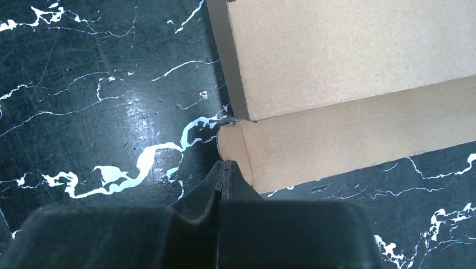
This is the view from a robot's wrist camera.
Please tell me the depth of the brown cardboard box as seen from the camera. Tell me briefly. I'd estimate 0.188 meters.
